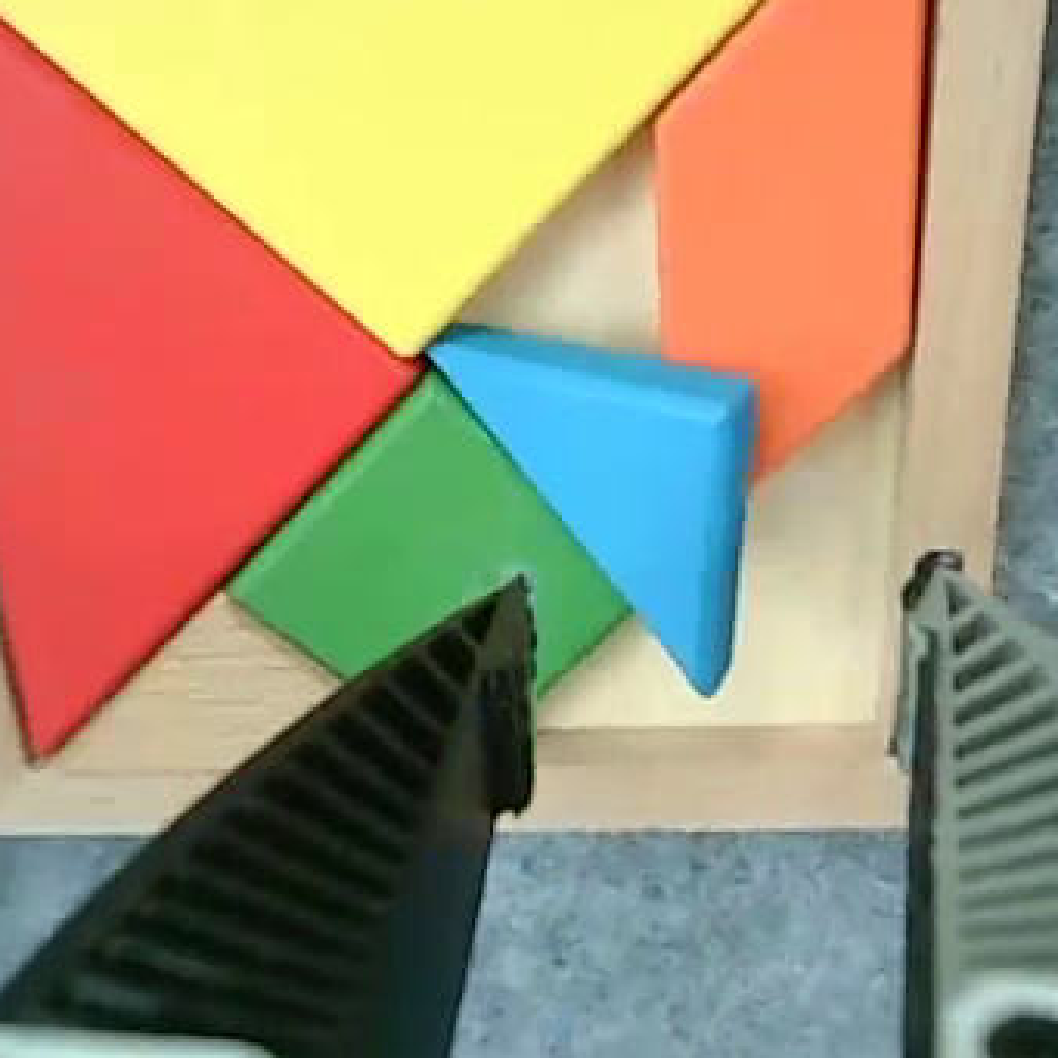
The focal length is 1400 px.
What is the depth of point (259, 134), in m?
0.136
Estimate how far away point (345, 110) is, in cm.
13.5
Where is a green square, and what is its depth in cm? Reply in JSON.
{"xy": [429, 516], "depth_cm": 15.3}
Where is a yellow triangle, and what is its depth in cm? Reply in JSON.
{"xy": [386, 51], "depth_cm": 13.3}
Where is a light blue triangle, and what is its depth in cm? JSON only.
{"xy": [634, 445], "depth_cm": 14.2}
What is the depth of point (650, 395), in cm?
13.9
